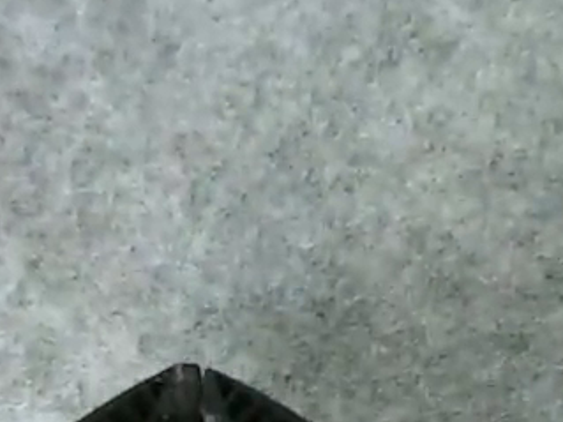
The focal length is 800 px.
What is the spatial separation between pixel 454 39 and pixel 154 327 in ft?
0.228

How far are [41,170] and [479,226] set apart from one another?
0.075 metres

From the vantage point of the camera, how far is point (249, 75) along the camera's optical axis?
0.134 metres

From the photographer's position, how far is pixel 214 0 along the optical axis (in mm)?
132

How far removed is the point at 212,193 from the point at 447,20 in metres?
0.047

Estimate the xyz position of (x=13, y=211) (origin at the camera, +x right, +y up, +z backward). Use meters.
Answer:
(-0.046, 0.000, -0.134)

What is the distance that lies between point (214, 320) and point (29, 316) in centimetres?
3.2

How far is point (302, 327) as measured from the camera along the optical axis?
0.458 ft

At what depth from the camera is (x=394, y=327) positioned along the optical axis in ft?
0.462

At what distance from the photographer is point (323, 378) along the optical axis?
0.141m

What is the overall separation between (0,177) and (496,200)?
0.275 ft

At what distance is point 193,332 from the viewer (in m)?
0.138

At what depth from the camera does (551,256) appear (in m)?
0.141

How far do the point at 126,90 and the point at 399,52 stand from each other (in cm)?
4.5

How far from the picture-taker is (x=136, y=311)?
13.7cm

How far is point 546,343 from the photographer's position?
0.143 metres

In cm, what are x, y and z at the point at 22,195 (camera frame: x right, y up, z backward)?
(-4.4, 0.3, -13.4)

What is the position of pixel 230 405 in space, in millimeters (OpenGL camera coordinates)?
(-8, -29, -118)
